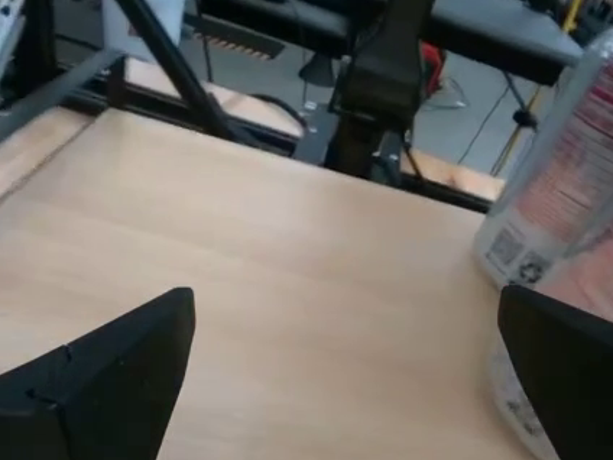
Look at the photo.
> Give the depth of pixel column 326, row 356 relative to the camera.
17.3 cm
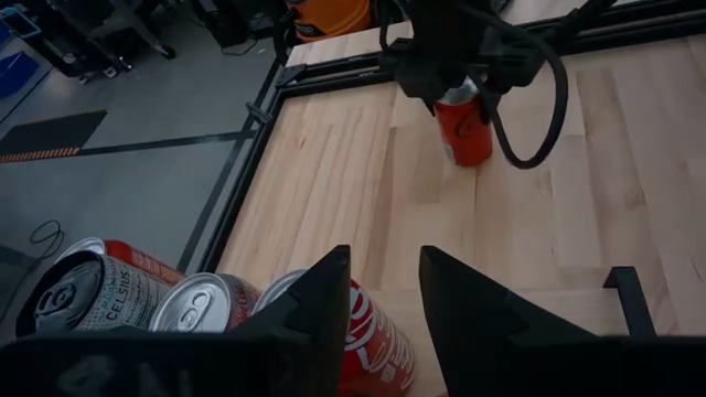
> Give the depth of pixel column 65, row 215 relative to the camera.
238.8 cm
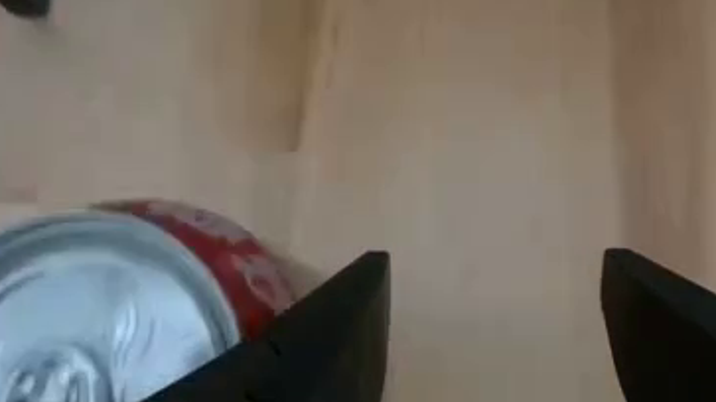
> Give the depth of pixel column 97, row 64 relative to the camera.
24.7 cm
